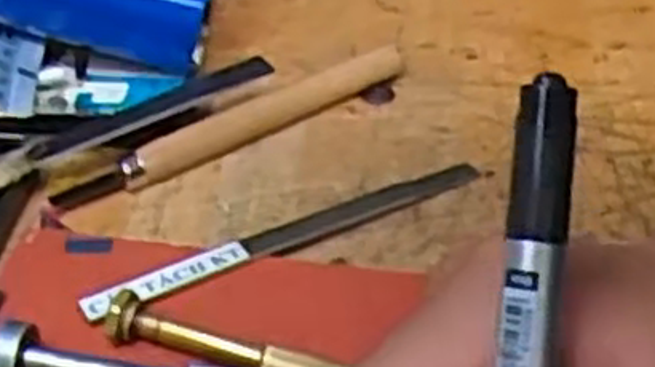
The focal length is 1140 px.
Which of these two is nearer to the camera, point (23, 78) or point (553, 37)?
point (23, 78)

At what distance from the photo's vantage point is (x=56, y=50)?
39.2 cm

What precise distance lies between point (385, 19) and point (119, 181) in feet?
0.417

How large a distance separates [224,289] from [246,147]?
0.213ft

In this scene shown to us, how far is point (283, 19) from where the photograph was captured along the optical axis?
418 millimetres

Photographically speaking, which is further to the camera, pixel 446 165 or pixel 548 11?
pixel 548 11

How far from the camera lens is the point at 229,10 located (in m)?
0.426

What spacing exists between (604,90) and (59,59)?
0.612ft

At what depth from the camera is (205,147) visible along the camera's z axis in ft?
1.171

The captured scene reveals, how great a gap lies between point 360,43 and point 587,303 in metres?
0.222

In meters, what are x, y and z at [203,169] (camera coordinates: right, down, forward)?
(-0.039, -0.004, 0.354)

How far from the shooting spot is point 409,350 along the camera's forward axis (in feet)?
0.667

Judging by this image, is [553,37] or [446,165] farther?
[553,37]

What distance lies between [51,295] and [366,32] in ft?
0.541

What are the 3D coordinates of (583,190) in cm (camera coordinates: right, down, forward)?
(7.6, 0.2, 34.8)

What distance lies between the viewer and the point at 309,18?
41.9 cm

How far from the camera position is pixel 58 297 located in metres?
0.302

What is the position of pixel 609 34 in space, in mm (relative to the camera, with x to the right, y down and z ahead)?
(100, -53, 415)

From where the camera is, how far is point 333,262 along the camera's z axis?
325mm

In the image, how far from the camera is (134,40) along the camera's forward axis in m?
0.382

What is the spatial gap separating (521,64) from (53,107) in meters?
0.162
